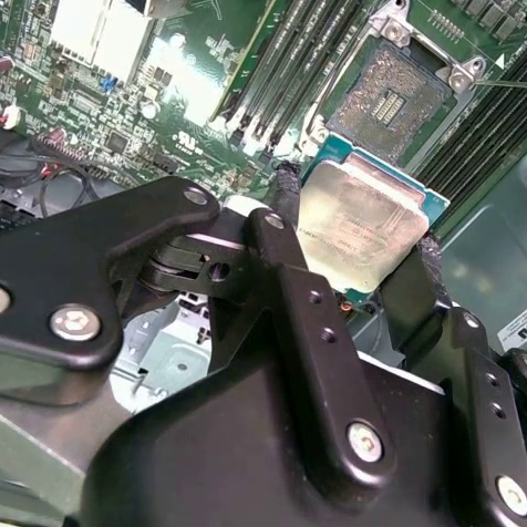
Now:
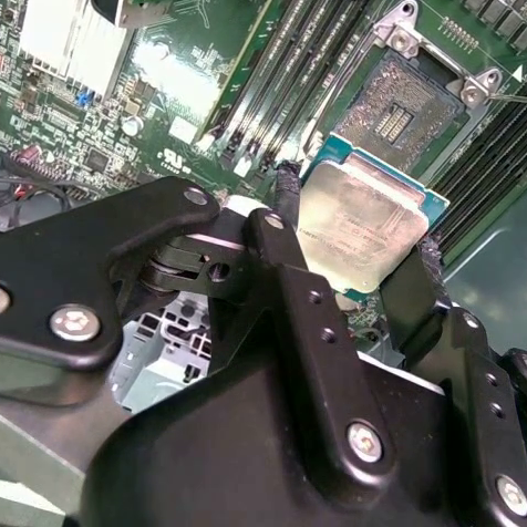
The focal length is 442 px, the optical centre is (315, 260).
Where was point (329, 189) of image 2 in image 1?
moved
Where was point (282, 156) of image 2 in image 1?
[287, 138]
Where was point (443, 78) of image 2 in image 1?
[432, 65]
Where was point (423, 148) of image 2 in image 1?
[415, 130]
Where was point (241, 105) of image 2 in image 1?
[250, 91]
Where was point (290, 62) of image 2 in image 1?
[294, 51]
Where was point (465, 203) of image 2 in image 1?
[454, 181]
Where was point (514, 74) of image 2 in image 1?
[497, 62]
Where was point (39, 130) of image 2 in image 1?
[64, 114]
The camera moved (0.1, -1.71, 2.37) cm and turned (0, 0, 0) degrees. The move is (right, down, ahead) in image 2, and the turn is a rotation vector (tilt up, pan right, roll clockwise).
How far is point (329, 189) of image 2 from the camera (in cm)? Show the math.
Same point in image 1: it moved, so can't triangulate
Depth by eye ≈ 13.6 cm
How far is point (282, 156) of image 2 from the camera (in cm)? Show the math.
Same point in image 1: (287, 138)
Lens distortion: small
Corrected for the turn = (287, 138) rotated by (0, 0, 0) degrees = (287, 138)
Parallax in y = 138 - 156 = -18 px
Pixels from centre = 138 - 260 = -122 px
Depth = (focal length × move down - pixels from centre × move ahead) / parallax = (442 × (-1.71) - (-122) × 2.37) / (-18) = (-755.82 - (-289.14)) / (-18) = -466.68 / (-18) = 25.9 cm
